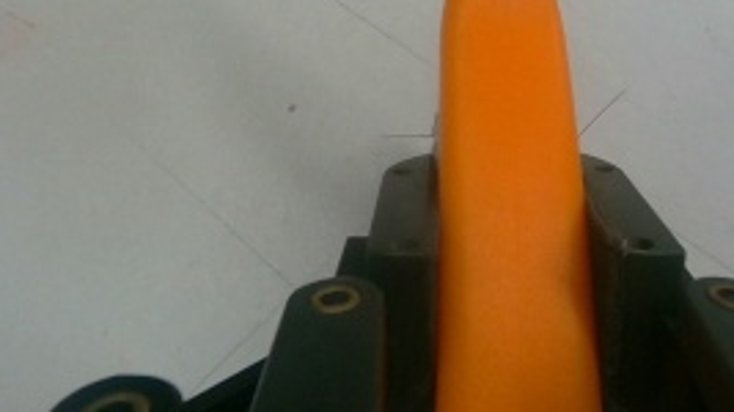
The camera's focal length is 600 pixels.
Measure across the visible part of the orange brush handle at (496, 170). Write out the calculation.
Real size ≈ 2.1 cm
Endpoints: (441, 170), (578, 170)
Size in pixels = 578 - 441 = 137 px
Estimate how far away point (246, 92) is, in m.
0.216
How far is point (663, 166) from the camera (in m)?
0.205
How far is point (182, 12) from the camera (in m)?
0.233
